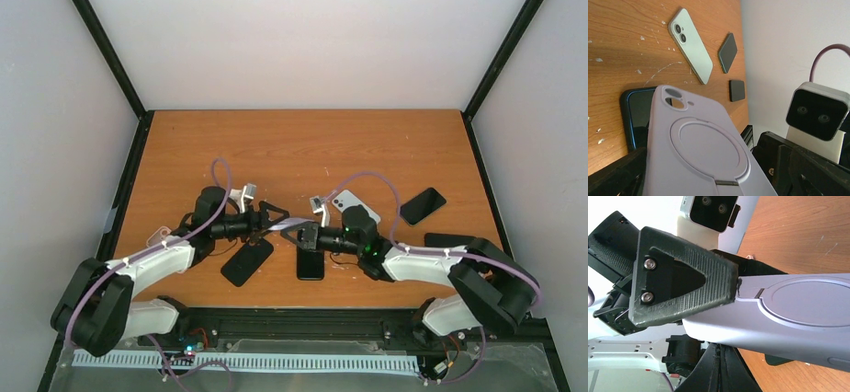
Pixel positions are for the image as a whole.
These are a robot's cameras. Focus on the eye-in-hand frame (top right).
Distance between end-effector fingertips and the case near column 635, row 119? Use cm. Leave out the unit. 13.5
